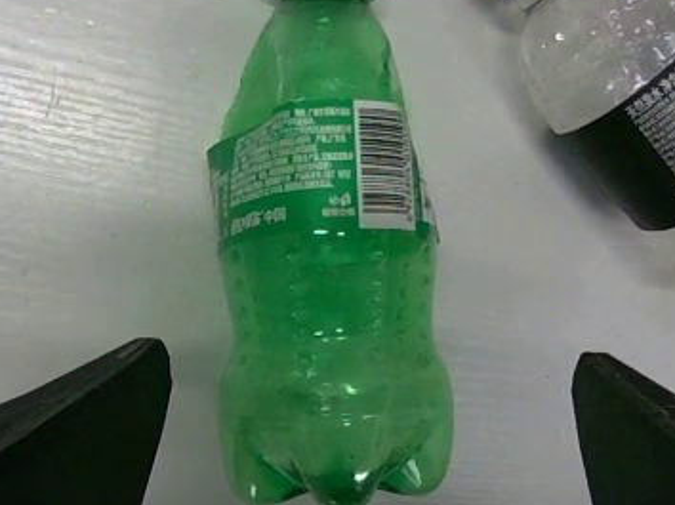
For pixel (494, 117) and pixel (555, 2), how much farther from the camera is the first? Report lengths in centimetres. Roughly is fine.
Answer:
4
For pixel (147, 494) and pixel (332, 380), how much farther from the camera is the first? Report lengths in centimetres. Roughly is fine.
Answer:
5
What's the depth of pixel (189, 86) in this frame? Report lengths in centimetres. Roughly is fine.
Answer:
22
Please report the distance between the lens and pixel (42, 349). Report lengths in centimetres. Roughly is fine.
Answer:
22
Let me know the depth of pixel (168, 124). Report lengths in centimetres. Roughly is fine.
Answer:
22
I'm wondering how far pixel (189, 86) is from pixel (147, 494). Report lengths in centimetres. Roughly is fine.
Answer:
12
